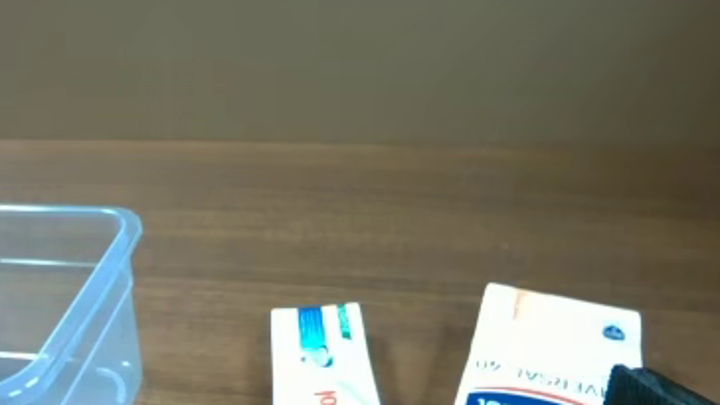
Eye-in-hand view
Input: Pixel (x=633, y=121): less than 1.2 metres from camera?
Output: yes
Input: Measure how far pixel (x=643, y=168) and pixel (x=701, y=342) are from each other. Reply in plain English.
Output: It comes to 0.233 metres.
Input: What's the depth of pixel (x=701, y=342) in this frame? Reply in plain English.
Output: It's roughly 0.393 metres from the lens.
